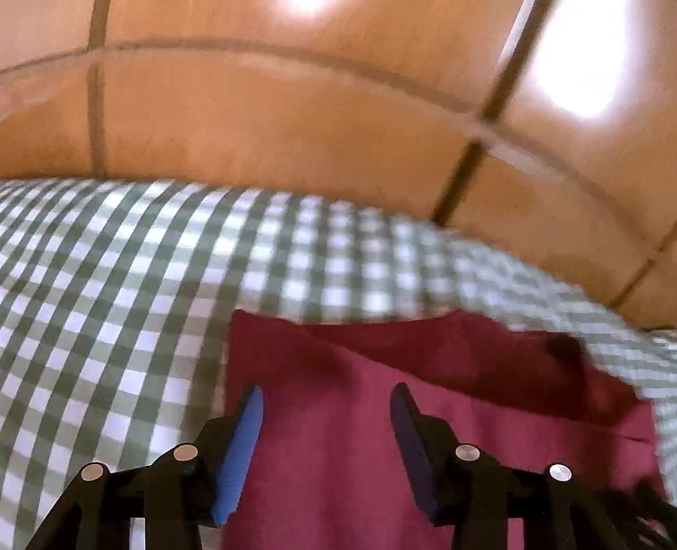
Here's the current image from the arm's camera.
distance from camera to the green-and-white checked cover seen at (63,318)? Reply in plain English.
It's roughly 16.5 centimetres from the lens.
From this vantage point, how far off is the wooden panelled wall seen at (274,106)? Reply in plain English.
It's roughly 27.7 centimetres from the lens.
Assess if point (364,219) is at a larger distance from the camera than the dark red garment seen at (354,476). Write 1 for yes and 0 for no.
1
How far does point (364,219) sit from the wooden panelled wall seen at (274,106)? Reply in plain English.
That's roughly 14.0 centimetres.
